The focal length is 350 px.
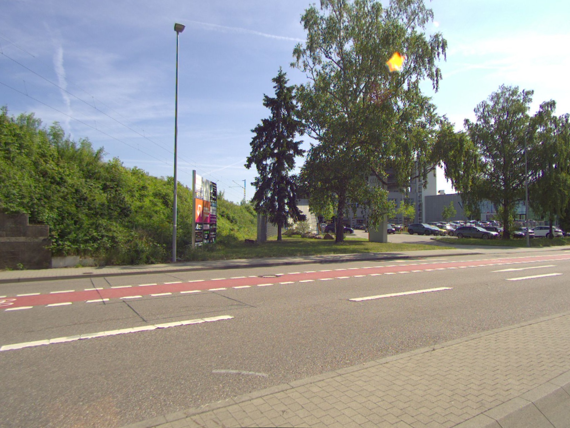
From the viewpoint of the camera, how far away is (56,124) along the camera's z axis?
823 inches

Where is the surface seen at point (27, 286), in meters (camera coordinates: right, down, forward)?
(-7.14, 1.94, 9.45)

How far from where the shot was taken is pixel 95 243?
1421 centimetres

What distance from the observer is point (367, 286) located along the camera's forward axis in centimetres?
913

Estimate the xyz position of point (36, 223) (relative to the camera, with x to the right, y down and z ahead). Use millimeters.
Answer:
(-9369, 345, 12931)

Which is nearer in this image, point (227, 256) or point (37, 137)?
point (227, 256)

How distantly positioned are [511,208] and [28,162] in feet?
140

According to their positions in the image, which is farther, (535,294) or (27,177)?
(27,177)

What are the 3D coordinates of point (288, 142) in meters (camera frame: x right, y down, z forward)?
(0.23, -5.90, 30.29)

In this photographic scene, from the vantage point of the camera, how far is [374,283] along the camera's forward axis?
9.50m

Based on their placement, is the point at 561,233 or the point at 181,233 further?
the point at 561,233

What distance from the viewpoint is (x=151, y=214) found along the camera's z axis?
890 inches

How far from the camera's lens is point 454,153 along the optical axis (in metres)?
22.4

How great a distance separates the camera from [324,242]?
25.7 m

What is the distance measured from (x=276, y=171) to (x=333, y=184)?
4.65m

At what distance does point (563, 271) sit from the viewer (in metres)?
11.9

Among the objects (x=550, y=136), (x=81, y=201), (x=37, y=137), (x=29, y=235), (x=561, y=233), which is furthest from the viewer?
(x=561, y=233)

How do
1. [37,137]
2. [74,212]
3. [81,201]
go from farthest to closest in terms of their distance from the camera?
1. [37,137]
2. [81,201]
3. [74,212]

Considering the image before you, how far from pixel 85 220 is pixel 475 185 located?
3618cm

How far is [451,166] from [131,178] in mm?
21810

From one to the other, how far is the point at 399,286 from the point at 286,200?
21.3 metres

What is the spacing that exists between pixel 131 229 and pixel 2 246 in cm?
495

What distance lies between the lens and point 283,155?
28.6 meters
